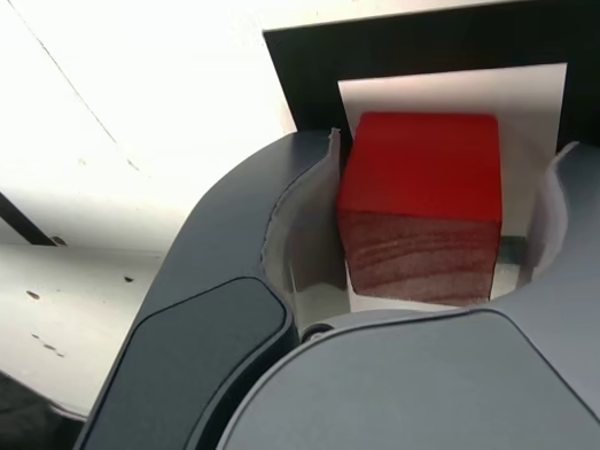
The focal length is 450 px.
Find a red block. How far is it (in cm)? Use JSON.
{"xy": [419, 206], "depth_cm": 10.7}
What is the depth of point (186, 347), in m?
0.067
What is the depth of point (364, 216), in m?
0.110
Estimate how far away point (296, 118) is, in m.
0.146
